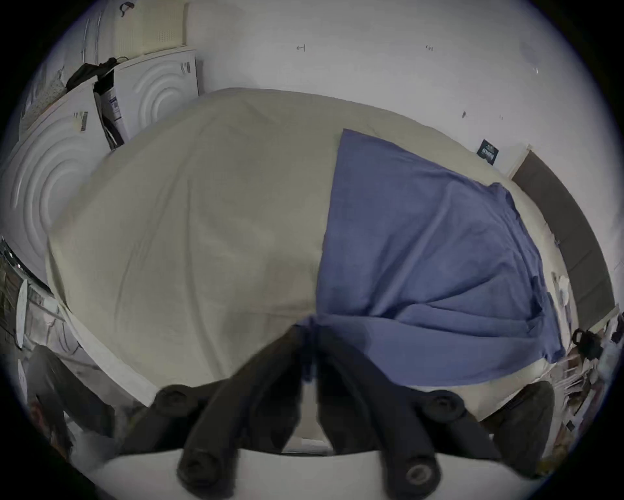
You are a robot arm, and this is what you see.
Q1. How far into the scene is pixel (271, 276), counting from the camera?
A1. 165 millimetres

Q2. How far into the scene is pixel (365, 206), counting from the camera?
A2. 228 millimetres

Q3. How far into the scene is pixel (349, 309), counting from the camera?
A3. 162 millimetres

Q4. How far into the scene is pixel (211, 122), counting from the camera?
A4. 361 millimetres

